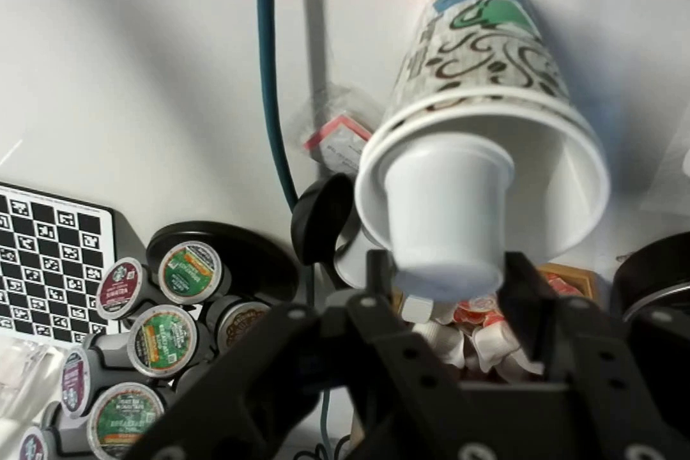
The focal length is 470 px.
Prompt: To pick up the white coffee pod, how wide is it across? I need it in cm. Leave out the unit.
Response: 4.0

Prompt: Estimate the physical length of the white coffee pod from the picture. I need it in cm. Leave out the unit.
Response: 5.8

